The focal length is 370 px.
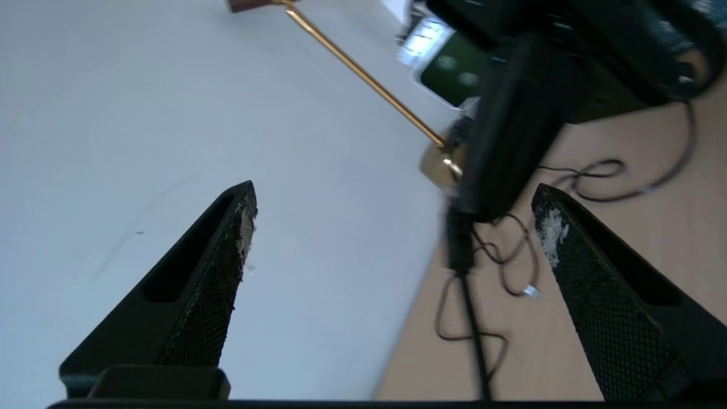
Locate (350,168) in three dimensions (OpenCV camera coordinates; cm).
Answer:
(-2.3, -7.3, 62.1)

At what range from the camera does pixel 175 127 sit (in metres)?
0.51

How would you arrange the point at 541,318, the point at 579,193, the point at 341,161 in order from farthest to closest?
the point at 341,161 > the point at 579,193 > the point at 541,318

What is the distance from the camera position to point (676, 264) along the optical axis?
0.33 meters

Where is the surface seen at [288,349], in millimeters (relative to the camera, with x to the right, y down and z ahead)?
(-99, 180, 486)

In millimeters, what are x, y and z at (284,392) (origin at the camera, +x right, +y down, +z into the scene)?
(-100, 228, 469)

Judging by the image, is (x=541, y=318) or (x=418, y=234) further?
(x=418, y=234)

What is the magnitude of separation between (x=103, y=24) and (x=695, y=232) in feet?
2.43

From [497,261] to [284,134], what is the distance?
37.1 cm

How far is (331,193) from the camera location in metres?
0.59

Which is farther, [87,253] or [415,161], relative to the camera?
[415,161]

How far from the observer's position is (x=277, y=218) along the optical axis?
0.54m

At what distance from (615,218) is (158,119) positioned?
584mm

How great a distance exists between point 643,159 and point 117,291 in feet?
2.06

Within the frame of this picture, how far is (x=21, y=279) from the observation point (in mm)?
389

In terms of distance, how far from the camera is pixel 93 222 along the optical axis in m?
0.43

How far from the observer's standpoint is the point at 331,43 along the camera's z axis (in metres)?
0.56

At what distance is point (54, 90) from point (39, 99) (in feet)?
0.07

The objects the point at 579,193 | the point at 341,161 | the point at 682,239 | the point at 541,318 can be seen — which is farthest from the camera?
the point at 341,161

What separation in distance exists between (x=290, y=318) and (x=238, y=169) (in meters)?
0.22

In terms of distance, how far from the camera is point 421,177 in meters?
0.69

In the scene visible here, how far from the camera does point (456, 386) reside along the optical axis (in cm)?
42.8
